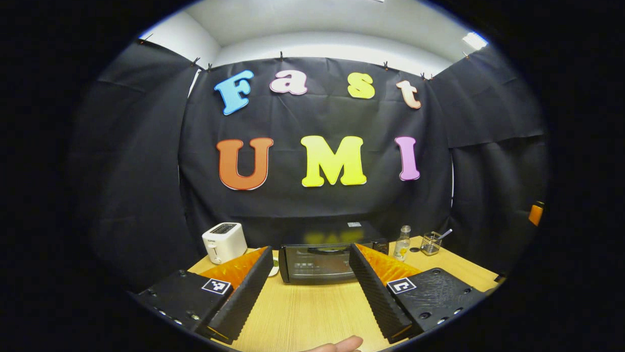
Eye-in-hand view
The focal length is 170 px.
[request] Depth check: is the white toaster at <224, 242> in front of the oven at <320, 261> from the camera's point of view?
[reply] nope
[request] What's the range from the camera to the spot at pixel <317, 162>? Answer in centimeters.
[reply] 86.1 cm
[request] How far off is the spot at pixel <340, 138> from whoever took this picture? Answer in centimeters.
[reply] 88.4 cm
[request] Work out how far the white toaster at <224, 242> is from the oven at <320, 261>. Answer in centimeters.
[reply] 36.9 cm
[request] Along the viewing direction, how far away is the spot at pixel <296, 68>? Answer in centimeters.
[reply] 84.7 cm
[request] What distance separates the small bottle at <402, 244> from the camera? Answer in centimeters.
[reply] 50.3 cm
